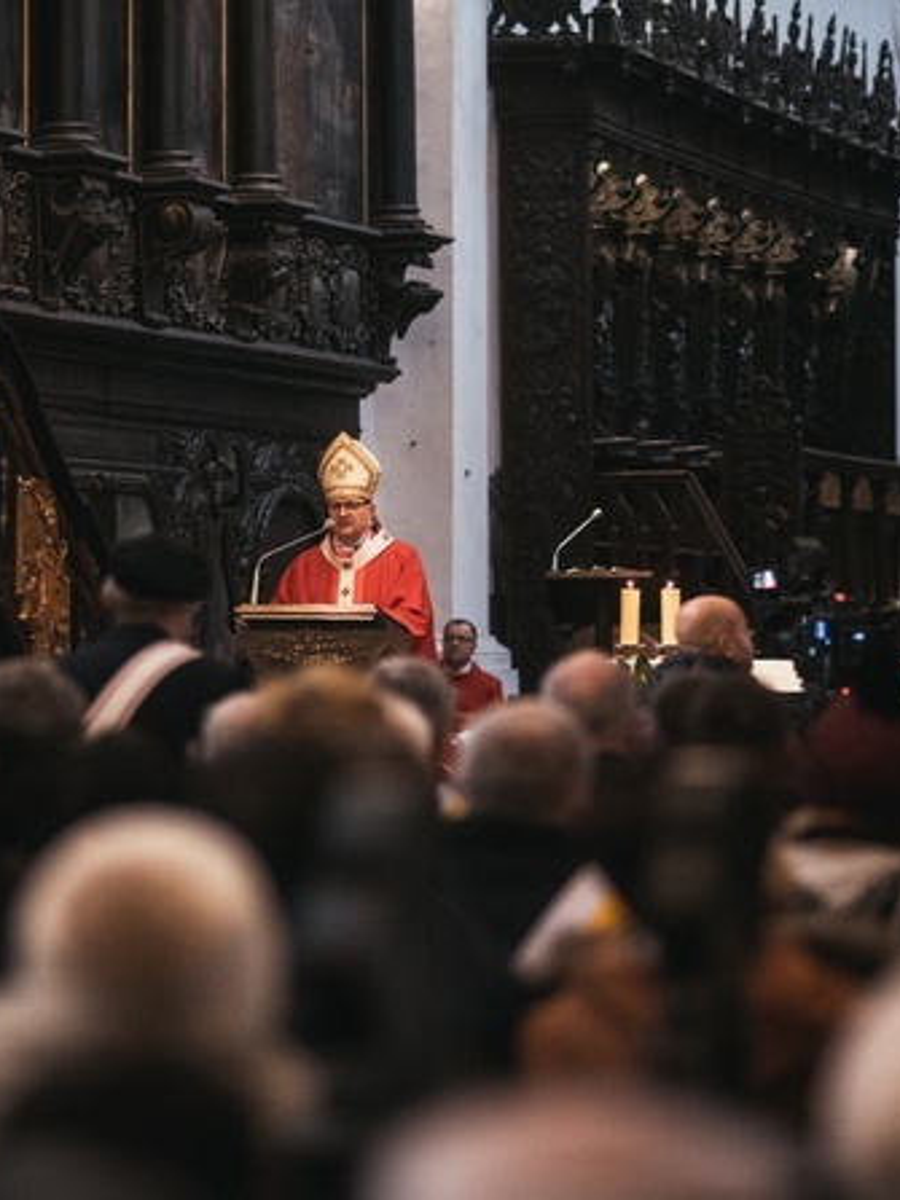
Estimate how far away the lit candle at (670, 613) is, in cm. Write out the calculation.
Opposite edges: (670, 579), (670, 646)
True size ~ 33.0 cm
Size in the image = 646 - 579 = 67 px
Focal length ~ 5300 px
Depth = focal length * true size / size in the image = 5300 * 33.0 / 67 = 2610.4 cm
